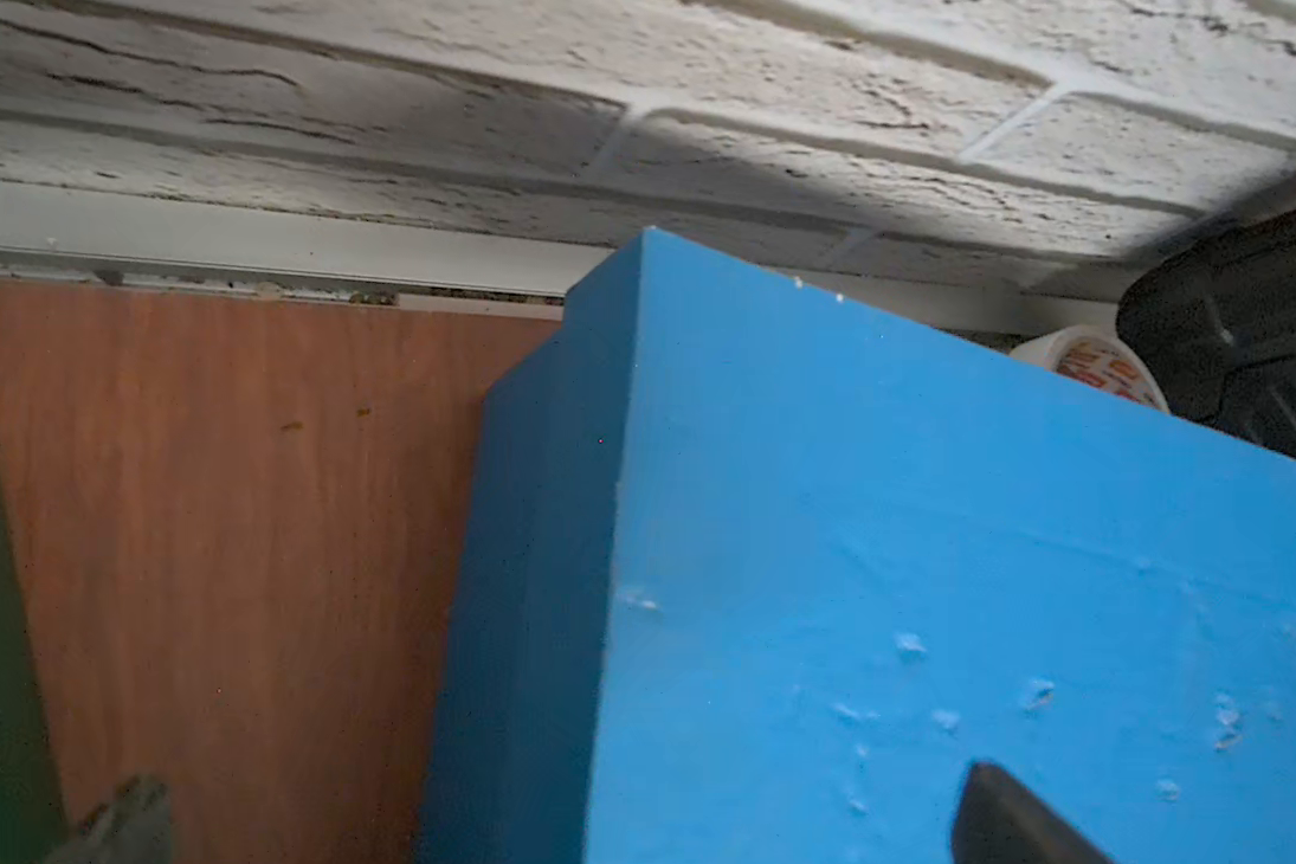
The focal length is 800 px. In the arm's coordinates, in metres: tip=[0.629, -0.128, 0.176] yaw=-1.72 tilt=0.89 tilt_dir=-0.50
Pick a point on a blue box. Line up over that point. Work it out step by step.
Blue box: pixel (845, 559)
Spot straight below the gripper: (365, 706)
Offset right in the picture ≈ 0.077 m
Offset up in the picture ≈ 0.031 m
Picture right, in the arm's axes = (cos(yaw), sin(yaw)) = (cos(-1.72), sin(-1.72)) = (-0.149, -0.989)
Picture up, in the arm's axes = (-sin(yaw), cos(yaw)) = (0.989, -0.149)
Move = offset right × picture right + offset up × picture up = 0.077 × (-0.149, -0.989) + 0.031 × (0.989, -0.149) = (0.019, -0.081) m
New position = tip + move = (0.629, -0.128) + (0.019, -0.081) = (0.648, -0.209) m
Distance to move = √(0.019² + (-0.081)²) = 0.083 m
Lined up to begin with (within 0.02 m)? 0.083 ≥ 0.02, so no
